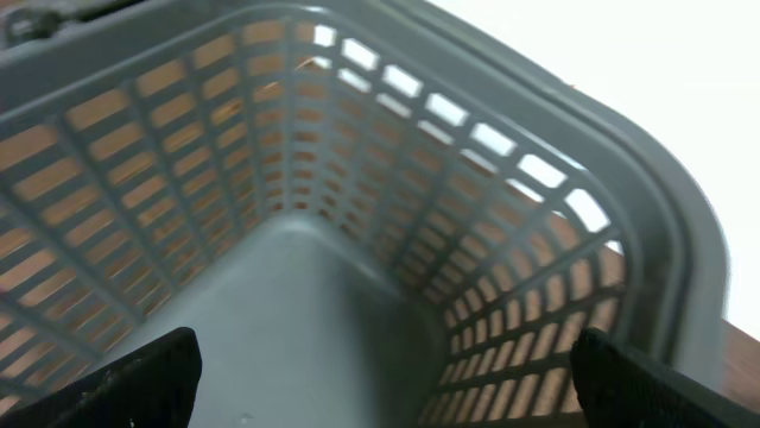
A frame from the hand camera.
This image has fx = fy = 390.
How deep is the basket at <310, 176> relative to the fingertips, in the gripper's pointing direction? 276 mm
Can you see if the basket at <310, 176> is left of the fingertips? yep
